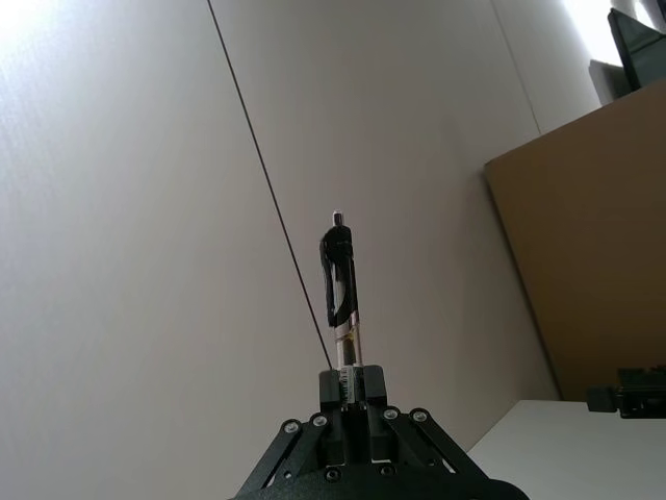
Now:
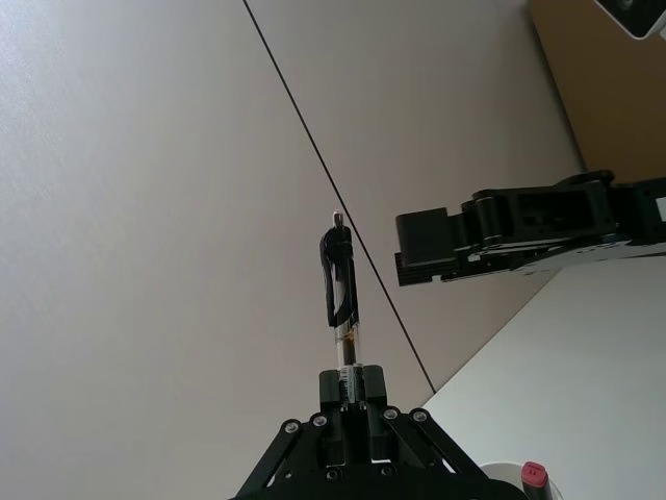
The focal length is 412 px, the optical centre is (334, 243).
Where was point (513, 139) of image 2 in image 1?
[471, 278]
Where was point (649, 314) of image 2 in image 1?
[595, 462]
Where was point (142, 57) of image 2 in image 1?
[154, 165]
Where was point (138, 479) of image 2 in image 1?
out of view
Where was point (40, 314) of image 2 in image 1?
out of view
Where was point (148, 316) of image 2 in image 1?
[101, 414]
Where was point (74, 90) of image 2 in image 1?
[86, 184]
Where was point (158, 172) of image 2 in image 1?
[146, 268]
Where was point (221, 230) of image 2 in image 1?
[194, 332]
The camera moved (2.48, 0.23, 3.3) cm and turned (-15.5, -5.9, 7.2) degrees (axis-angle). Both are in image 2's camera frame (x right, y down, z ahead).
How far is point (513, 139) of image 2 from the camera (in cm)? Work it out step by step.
Same point in image 1: (471, 278)
Lens distortion: small
Corrected for the turn = (471, 278) rotated by (15.5, 5.9, -7.2) degrees = (520, 143)
Shift in x = 520 − 513 = 7 px, too small to triangulate
Estimated depth ≈ 78.0 cm
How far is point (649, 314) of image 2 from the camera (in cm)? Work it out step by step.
Same point in image 1: (595, 462)
Lens distortion: small
Corrected for the turn = (595, 462) rotated by (15.5, 5.9, -7.2) degrees = (650, 310)
Shift in y = 310 − 314 = -4 px, too small to triangulate
Estimated depth ≈ 58.3 cm
